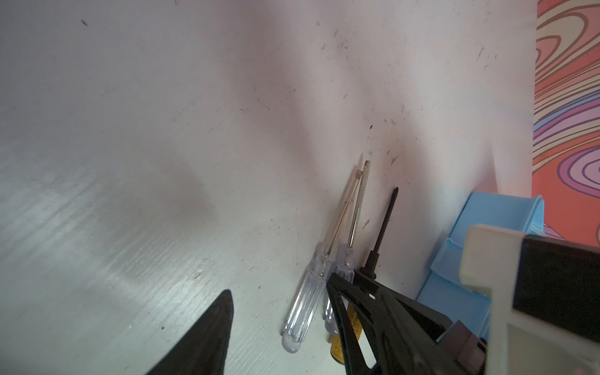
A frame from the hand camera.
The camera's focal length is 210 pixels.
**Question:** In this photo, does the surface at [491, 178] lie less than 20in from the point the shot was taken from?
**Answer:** yes

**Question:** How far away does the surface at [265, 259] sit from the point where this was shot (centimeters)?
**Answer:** 14.9cm

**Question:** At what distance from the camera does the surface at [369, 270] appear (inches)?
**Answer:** 8.0in

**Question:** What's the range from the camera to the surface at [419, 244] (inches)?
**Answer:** 10.5in

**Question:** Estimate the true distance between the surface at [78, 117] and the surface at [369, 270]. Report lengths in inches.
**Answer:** 8.8in

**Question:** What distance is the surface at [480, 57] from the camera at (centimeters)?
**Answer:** 26.9cm

